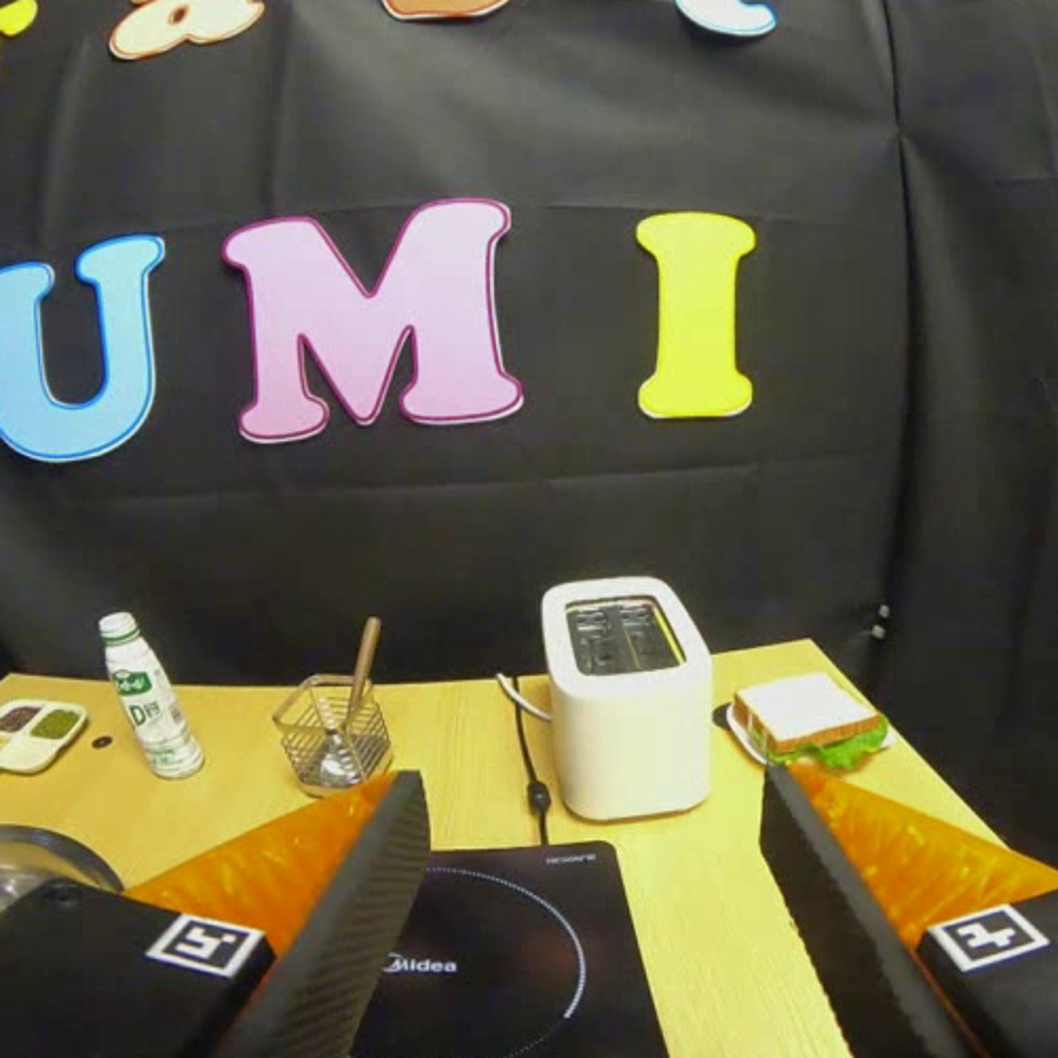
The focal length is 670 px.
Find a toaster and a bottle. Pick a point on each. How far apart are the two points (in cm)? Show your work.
Toaster: pixel (626, 693), depth ≈ 46.1 cm
Bottle: pixel (146, 693), depth ≈ 52.2 cm
Difference in the image plane ≈ 46.2 cm
Depth difference = 52.2 − 46.1 = 6.1 cm
Total distance = √(difference in the image plane² + depth difference²) = √(46.2² + 6.1²) = 46.6 cm
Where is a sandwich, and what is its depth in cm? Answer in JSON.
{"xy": [811, 721], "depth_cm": 53.6}
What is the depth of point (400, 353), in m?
0.816
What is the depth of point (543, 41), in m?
0.761
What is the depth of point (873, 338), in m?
0.935
